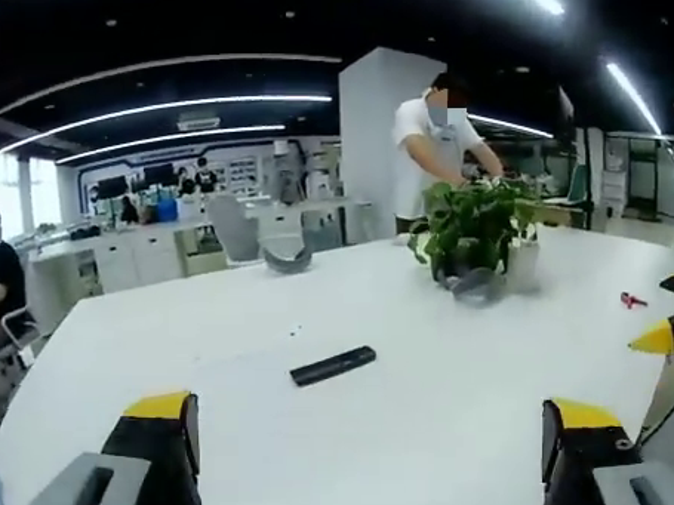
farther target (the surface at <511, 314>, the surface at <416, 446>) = surface at <511, 314>
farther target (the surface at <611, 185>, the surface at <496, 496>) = surface at <611, 185>
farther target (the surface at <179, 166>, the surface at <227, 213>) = surface at <179, 166>
